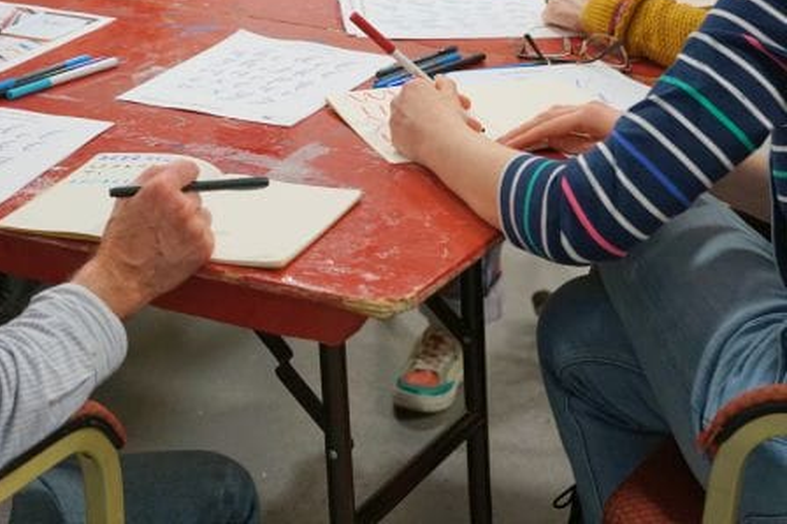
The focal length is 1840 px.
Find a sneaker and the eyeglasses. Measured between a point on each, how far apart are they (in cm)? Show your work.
Sneaker: pixel (431, 373), depth: about 240.6 cm
Eyeglasses: pixel (575, 50), depth: about 190.7 cm
Difference across the image: about 39.3 cm
Depth difference = 240.6 - 190.7 = 49.9 cm
Straight-line distance = sqrt(difference across the image^2 + depth difference^2) = sqrt(39.3^2 + 49.9^2) = 63.5 cm
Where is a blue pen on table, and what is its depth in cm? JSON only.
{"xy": [62, 78], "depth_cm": 186.9}
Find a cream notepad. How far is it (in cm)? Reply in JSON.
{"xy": [232, 210], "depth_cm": 158.2}
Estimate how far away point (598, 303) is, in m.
1.77
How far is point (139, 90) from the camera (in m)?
1.84
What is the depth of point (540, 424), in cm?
238.6
